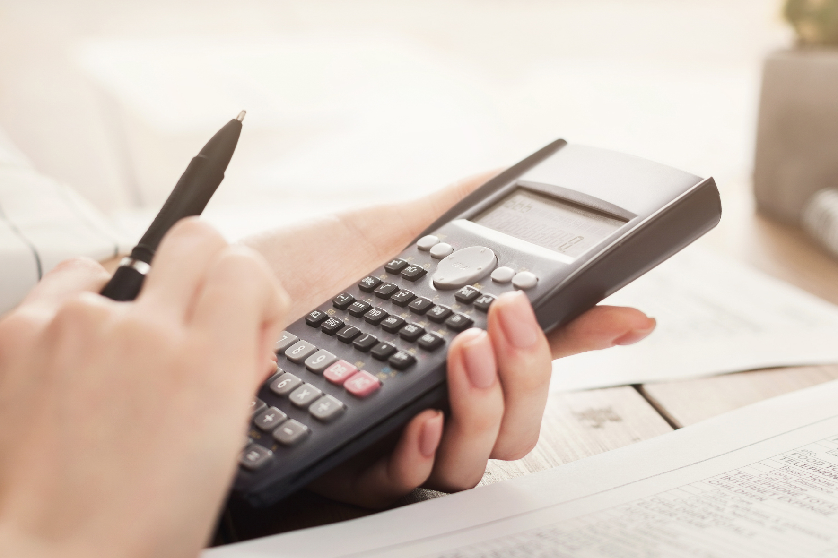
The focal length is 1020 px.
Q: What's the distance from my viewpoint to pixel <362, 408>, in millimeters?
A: About 259 mm
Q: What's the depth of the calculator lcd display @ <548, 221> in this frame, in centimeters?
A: About 31.7 cm
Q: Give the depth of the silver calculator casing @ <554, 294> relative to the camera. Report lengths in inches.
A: About 11.0 in
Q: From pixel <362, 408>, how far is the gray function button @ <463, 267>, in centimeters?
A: About 6.5 cm
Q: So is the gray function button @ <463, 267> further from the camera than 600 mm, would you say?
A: No
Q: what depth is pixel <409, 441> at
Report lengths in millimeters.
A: About 255 mm
